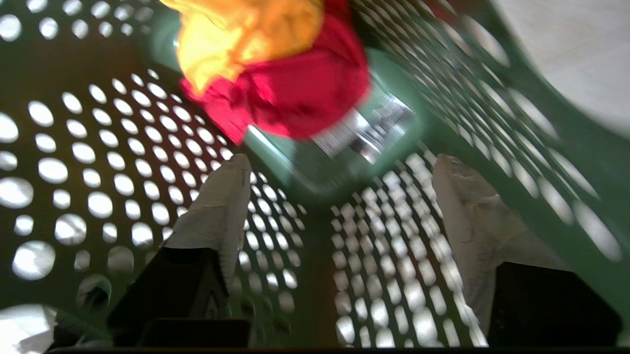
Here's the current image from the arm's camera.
What's the distance to the point at (194, 60) from the camera position?
29.5 cm.

How far away from the viewer does the point at (41, 106) sit?
23.6 cm.

If I drew a straight line from the point at (39, 94) to the point at (6, 231), how long would it be?
11.0 cm.

Measured from the camera, is the point at (6, 231) farther than the point at (44, 103)? Write 1 for yes and 0 for no.
0

Depth to the point at (39, 94), please.
23.5 cm.

